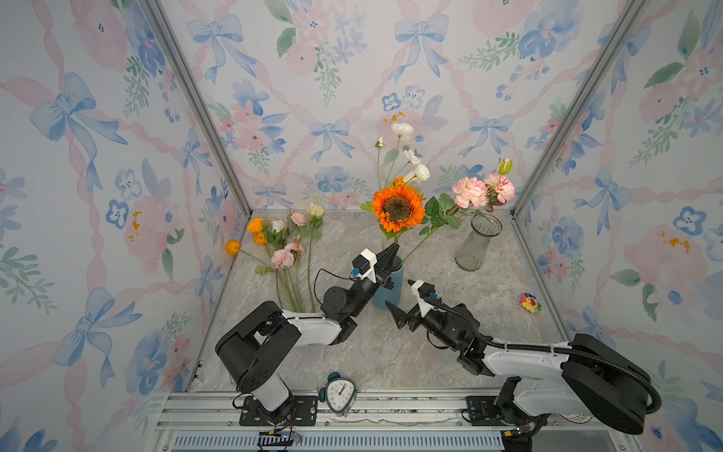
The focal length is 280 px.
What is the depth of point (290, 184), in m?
1.158
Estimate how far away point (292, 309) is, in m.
0.937
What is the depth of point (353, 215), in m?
1.227
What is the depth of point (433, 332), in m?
0.701
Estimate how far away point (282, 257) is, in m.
0.975
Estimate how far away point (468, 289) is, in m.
1.001
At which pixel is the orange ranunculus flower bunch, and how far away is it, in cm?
(255, 225), 111.3 cm
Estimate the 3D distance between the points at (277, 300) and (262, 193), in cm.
48.8
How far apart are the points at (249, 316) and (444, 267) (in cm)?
75.3
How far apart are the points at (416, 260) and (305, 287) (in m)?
0.426
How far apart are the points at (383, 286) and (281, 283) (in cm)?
48.0
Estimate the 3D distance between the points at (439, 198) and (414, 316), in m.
0.294
